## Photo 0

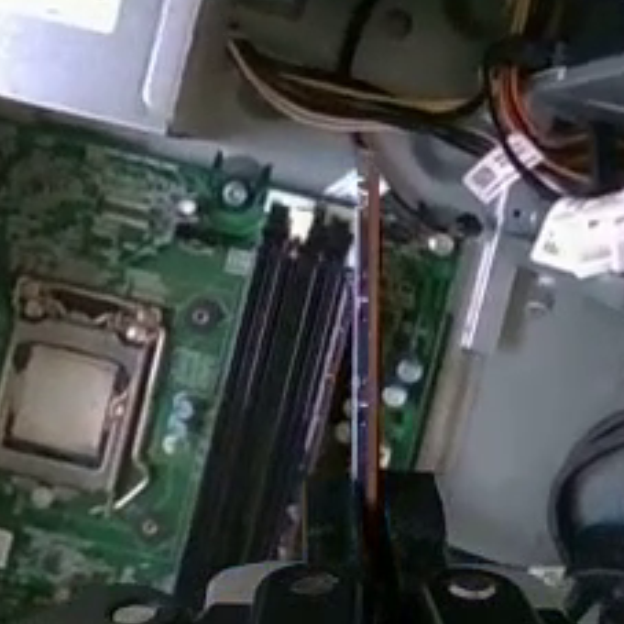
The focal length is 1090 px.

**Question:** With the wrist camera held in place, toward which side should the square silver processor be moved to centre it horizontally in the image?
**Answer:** right

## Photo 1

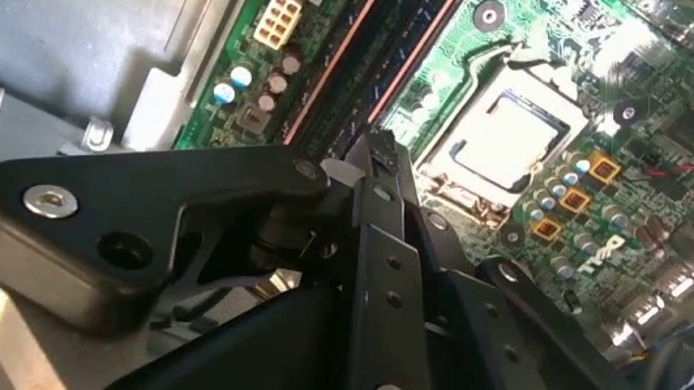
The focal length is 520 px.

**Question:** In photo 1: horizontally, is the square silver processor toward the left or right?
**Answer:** right

